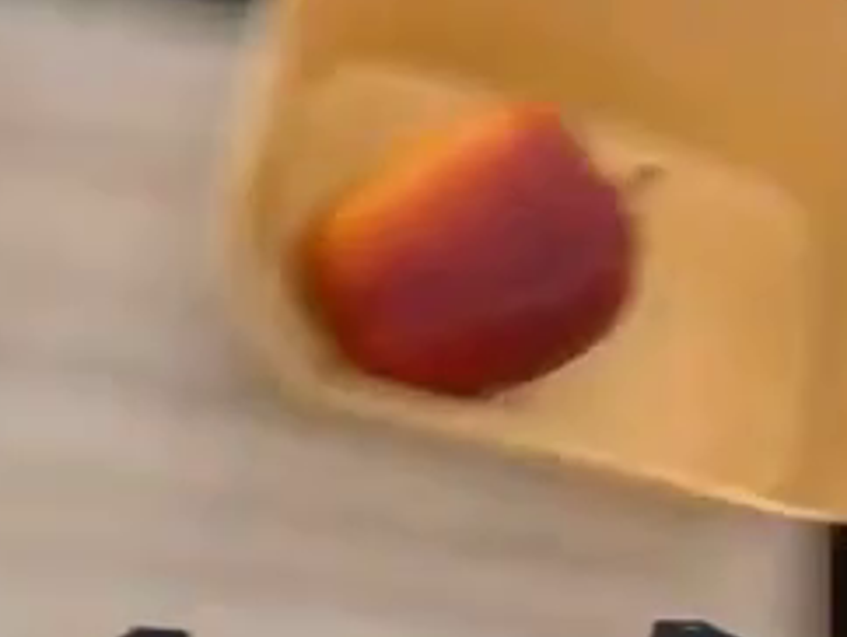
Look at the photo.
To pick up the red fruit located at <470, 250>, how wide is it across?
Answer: 8.1 cm
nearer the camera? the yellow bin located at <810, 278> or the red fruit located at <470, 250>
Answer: The red fruit
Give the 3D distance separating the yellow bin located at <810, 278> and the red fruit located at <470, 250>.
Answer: 13.8 cm
